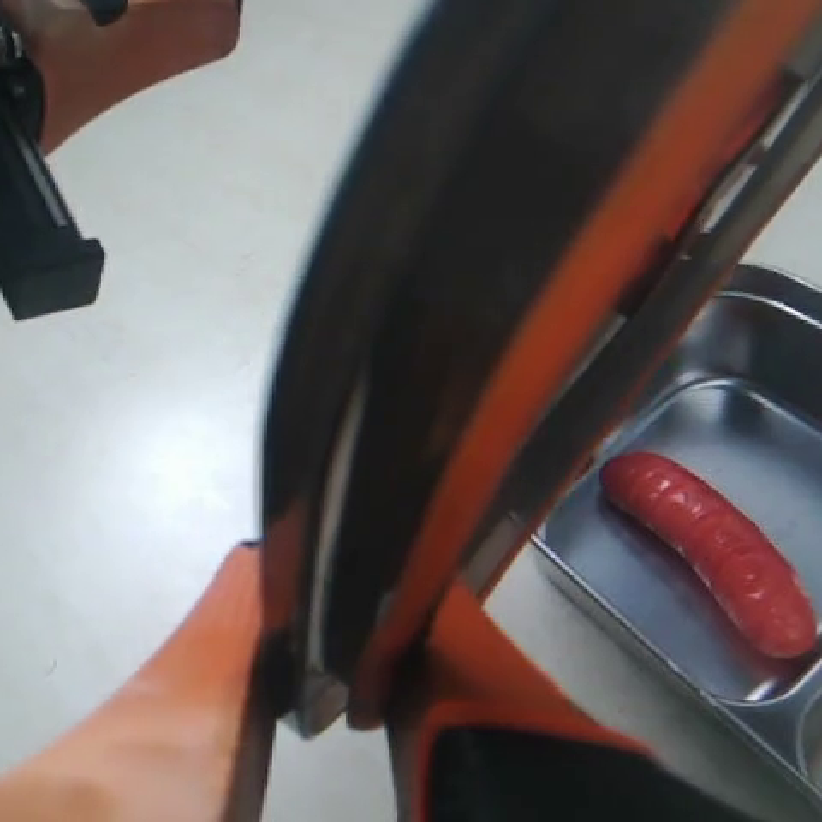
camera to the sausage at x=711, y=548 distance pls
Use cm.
31.5 centimetres.

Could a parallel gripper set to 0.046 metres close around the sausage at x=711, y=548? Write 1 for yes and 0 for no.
1

